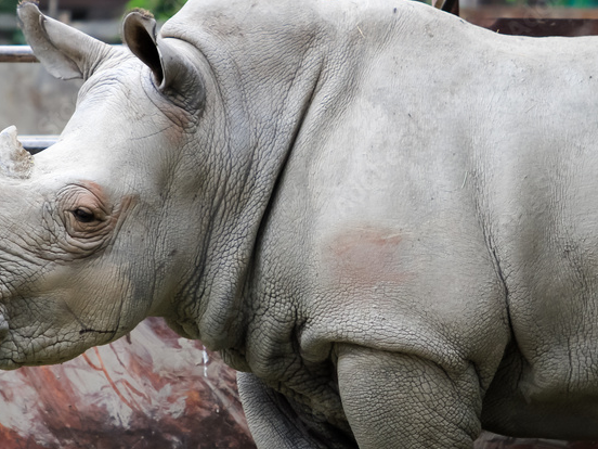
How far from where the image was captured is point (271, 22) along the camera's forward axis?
645 centimetres

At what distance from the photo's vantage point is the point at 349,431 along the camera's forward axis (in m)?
6.98

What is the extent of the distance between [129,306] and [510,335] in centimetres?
109

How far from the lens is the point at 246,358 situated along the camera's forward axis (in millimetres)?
6632

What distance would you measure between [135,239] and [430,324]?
0.86 m

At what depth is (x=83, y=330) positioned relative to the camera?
19.3 ft

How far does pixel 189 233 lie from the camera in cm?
619

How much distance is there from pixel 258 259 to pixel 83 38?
92 centimetres

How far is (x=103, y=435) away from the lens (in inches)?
331

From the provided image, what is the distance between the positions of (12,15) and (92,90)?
17.1 metres

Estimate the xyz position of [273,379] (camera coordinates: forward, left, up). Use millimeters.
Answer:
(6579, 78, -474)

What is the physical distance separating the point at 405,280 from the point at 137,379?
2.81 meters

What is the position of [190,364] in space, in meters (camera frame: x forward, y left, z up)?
(8.41, 0.43, -0.55)

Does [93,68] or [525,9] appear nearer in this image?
[93,68]

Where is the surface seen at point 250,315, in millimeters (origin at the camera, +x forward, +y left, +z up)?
(6352, 143, -268)

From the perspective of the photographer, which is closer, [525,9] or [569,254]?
[569,254]

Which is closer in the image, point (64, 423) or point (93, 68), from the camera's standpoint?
point (93, 68)

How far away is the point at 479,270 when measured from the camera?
5.87 metres

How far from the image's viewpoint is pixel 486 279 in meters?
5.89

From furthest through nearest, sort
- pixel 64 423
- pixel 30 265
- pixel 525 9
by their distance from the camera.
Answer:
pixel 525 9 → pixel 64 423 → pixel 30 265

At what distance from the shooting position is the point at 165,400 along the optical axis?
8391 millimetres

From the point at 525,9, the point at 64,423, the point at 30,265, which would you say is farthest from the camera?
the point at 525,9

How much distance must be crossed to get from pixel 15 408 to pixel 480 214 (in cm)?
300
